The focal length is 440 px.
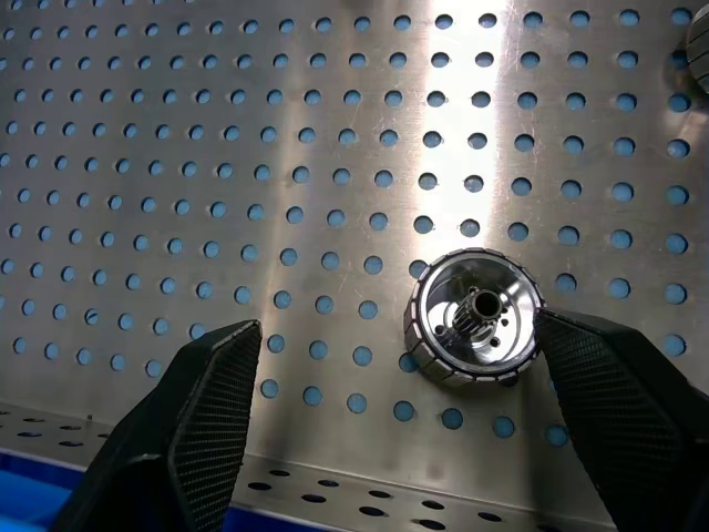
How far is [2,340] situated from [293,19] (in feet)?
0.578

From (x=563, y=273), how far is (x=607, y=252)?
15 millimetres

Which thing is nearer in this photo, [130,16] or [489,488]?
[489,488]

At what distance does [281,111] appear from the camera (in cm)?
16.7

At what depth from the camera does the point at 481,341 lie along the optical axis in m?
0.119

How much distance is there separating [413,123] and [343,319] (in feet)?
0.242

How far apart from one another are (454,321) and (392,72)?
9.7 centimetres

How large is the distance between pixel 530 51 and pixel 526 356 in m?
0.107

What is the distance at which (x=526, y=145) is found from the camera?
14.7 cm

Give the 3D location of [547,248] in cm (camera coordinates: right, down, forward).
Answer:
(6.1, -0.6, 13.9)

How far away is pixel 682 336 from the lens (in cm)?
12.9

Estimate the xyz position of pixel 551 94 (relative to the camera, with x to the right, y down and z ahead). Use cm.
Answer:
(6.6, -5.9, 14.7)

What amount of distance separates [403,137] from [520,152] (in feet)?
0.131

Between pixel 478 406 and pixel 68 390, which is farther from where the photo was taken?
pixel 68 390

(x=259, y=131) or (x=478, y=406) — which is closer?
(x=478, y=406)

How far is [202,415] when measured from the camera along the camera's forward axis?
0.071 metres

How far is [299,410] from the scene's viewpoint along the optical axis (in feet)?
0.477

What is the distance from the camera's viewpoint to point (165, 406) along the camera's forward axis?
6.7cm

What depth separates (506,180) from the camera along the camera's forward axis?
14.6 centimetres

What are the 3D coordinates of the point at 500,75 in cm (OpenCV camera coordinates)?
(5.0, -6.8, 15.2)

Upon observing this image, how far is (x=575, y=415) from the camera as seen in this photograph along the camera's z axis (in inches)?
3.46
